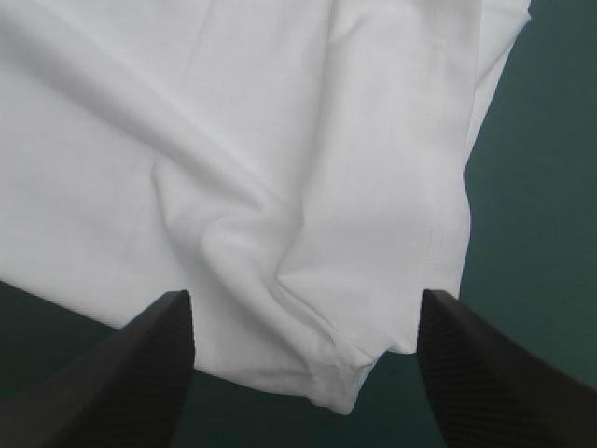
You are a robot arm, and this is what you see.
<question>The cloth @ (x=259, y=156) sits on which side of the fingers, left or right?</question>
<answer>left</answer>
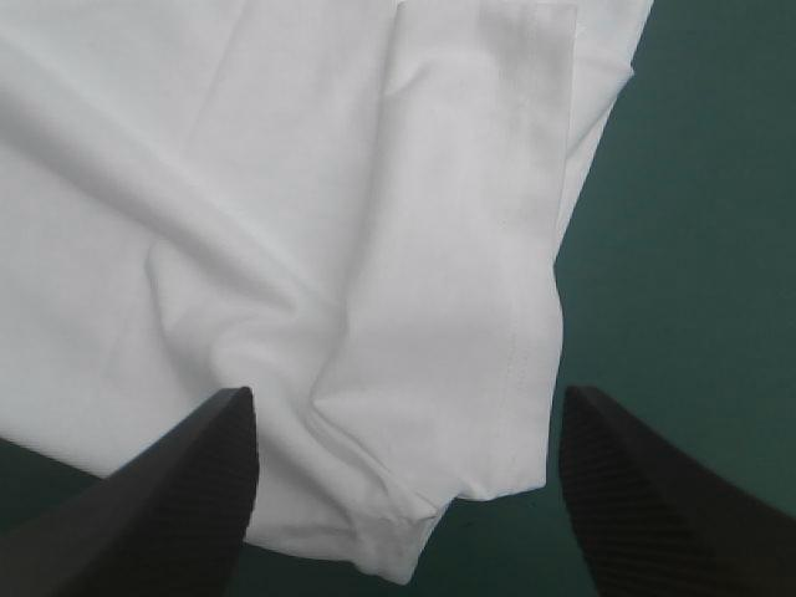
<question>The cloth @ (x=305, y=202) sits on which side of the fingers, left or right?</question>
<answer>left</answer>
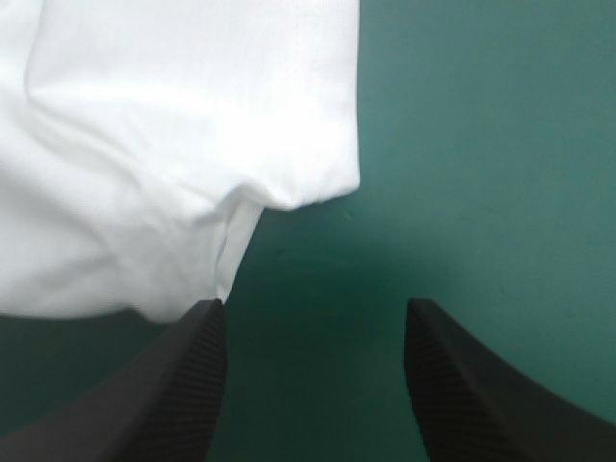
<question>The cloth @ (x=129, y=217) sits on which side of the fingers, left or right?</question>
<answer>left</answer>
